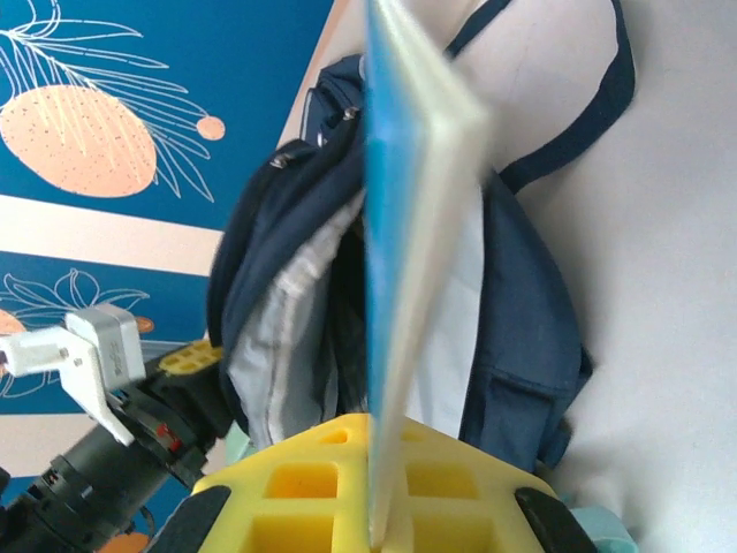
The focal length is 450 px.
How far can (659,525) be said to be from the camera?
25.0 cm

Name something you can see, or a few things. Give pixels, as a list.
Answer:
- thin book (403, 230)

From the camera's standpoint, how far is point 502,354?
303mm

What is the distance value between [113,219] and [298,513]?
72.0cm

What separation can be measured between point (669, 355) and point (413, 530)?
26.3 centimetres

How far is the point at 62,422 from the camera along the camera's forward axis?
0.827 m

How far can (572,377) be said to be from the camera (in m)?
0.286

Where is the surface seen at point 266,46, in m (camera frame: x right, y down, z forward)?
(-0.110, -0.256, 0.504)

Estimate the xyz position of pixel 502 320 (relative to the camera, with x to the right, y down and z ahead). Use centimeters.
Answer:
(9.3, 3.1, 30.3)

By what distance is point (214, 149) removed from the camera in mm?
602

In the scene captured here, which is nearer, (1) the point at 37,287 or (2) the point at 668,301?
(2) the point at 668,301

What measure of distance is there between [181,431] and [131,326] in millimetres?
70

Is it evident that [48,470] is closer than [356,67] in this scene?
Yes

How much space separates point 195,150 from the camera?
59.7 cm

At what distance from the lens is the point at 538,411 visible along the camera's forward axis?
0.965ft

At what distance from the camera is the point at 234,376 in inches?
10.95

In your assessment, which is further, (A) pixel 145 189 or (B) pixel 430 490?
(A) pixel 145 189

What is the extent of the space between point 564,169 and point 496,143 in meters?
0.078
